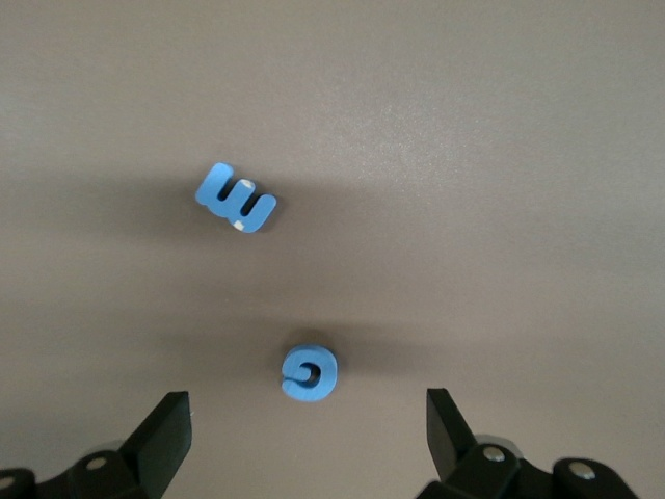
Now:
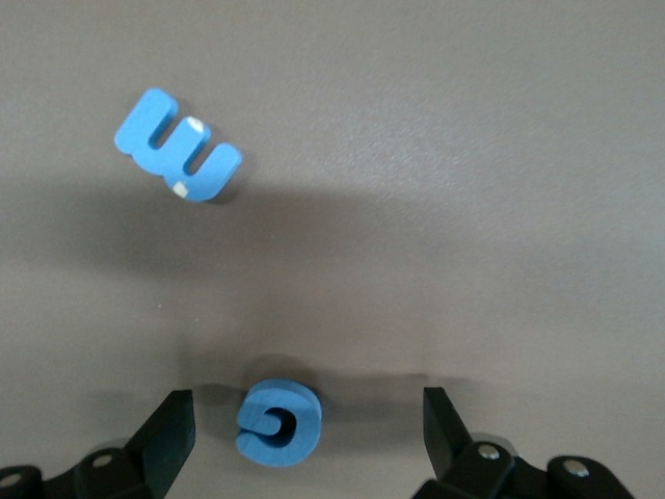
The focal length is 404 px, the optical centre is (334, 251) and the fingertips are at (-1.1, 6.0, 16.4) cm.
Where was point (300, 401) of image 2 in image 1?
[323, 358]
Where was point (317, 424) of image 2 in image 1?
[334, 372]
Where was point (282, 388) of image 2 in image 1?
[310, 349]
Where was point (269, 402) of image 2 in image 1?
[302, 359]
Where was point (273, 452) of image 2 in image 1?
[306, 391]
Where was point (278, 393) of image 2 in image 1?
[308, 353]
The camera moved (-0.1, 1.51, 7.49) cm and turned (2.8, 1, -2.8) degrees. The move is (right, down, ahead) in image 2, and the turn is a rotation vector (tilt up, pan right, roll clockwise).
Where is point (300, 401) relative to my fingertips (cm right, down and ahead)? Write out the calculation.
In image 1: (323, 358)
Lens distortion: small, but there's too little parallax to triangulate reliably
Depth by eye ≈ 14.6 cm
Right of the camera = (x - centre x) × depth / focal length = (300 - 334) × 14.6 / 404 = -1.2 cm
Down from the camera = (y - centre y) × depth / focal length = (401 - 251) × 14.6 / 404 = 5.4 cm
From the fingertips = (right, down, depth) - fingertips = (-1.2, 5.4, 14.6) - (-1.1, 6.0, 16.4) = (-0.1, -0.6, -1.8) cm
Would closing now pinch that exact spot? yes
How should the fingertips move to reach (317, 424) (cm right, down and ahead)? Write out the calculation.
In image 1: (334, 372)
Lens distortion: small
Corrected for the turn = (334, 372) rotated by (-2.8, -1, 2.8) degrees = (320, 394)
Parallax in y = 394 - 424 = -30 px
Pixels from centre = 394 - 251 = 143 px
Depth = (focal length × move down - pixels from centre × move ahead) / parallax = (404 × 1.51 - 143 × 7.49) / (-30) = (610.04 - 1071.07) / (-30) = -461.03 / (-30) = 15.4 cm
Right of the camera = (x - centre x) × depth / focal length = (317 - 334) × 15.4 / 404 = -0.6 cm
Down from the camera = (y - centre y) × depth / focal length = (424 - 251) × 15.4 / 404 = 6.6 cm
From the fingertips = (right, down, depth) - fingertips = (-0.6, 6.6, 15.4) - (-1.1, 6.0, 16.4) = (0.5, 0.6, -1.0) cm
Would closing now pinch that exact spot? yes
